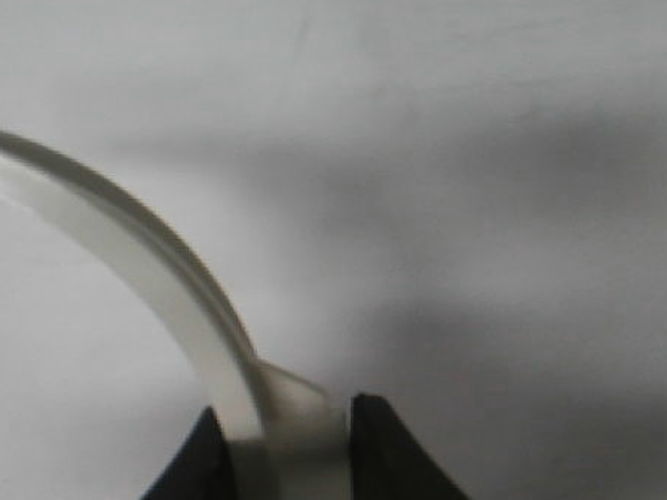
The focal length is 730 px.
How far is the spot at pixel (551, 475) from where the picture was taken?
approx. 7.7 inches

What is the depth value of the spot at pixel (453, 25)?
approx. 7.5 inches

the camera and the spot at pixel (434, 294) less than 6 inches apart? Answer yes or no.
no

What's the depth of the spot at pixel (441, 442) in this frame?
approx. 7.7 inches

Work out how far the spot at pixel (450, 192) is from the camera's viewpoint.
approx. 7.6 inches

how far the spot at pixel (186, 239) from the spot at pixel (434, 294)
approx. 2.7 inches

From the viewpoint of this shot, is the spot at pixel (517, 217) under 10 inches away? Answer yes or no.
yes

